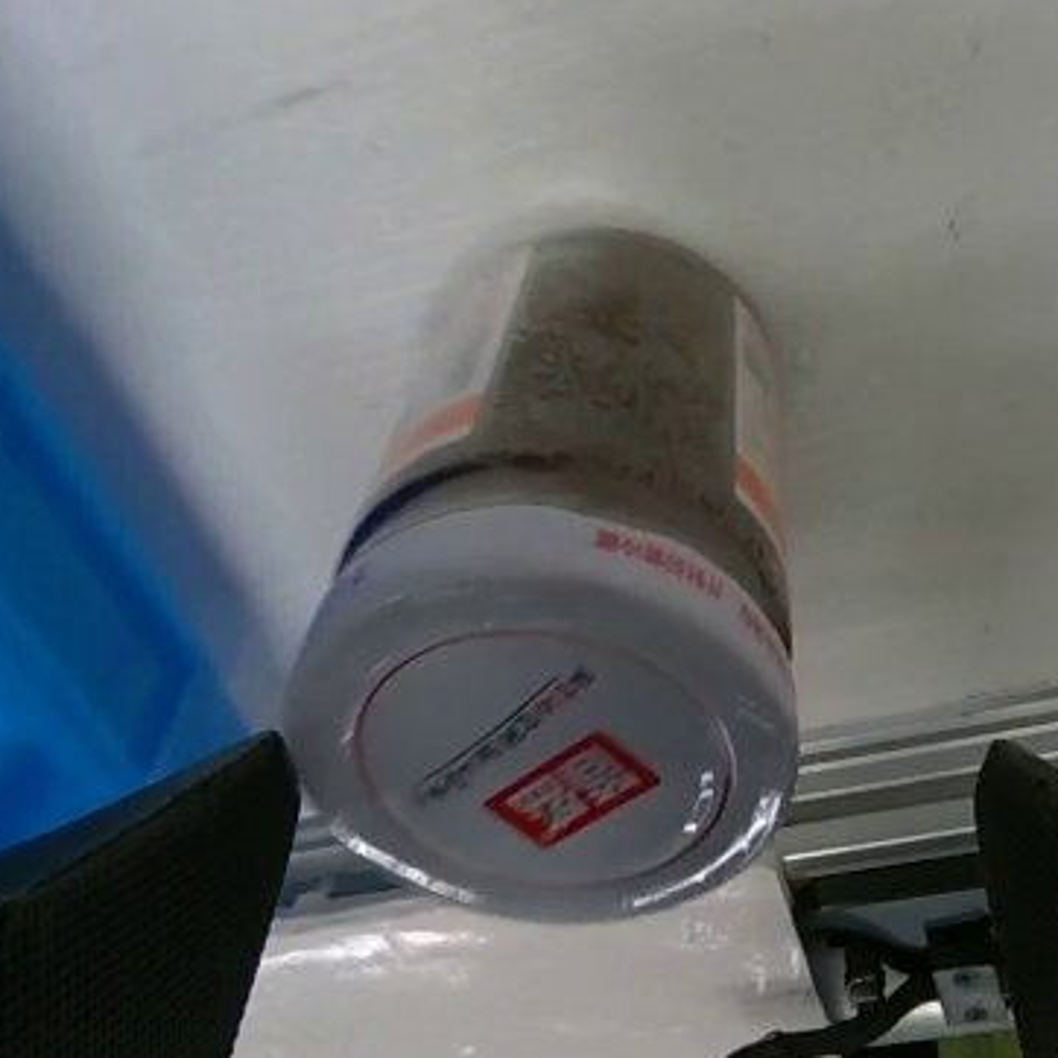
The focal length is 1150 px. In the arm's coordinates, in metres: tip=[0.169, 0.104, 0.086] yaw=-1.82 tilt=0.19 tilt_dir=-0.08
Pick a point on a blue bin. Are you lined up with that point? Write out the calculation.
Blue bin: at (21, 600)
Spot straight below the gripper: (633, 767)
Offset right in the picture ≈ -0.099 m
Offset up in the picture ≈ -0.004 m
Picture right, in the arm's axes = (cos(yaw), sin(yaw)) = (cos(-1.82), sin(-1.82)) = (-0.247, -0.969)
Picture up, in the arm's axes = (-sin(yaw), cos(yaw)) = (0.969, -0.247)
Move = offset right · picture right + offset up · picture up = -0.099 · (-0.247, -0.969) + (-0.004) · (0.969, -0.247) = (0.021, 0.097) m
Goal = tip + move = (0.169, 0.104) + (0.021, 0.097) = (0.190, 0.201) m
Distance to move = √(0.021² + 0.097²) = 0.099 m
Lined up (within 0.02 m)? 0.099 ≥ 0.02, so no
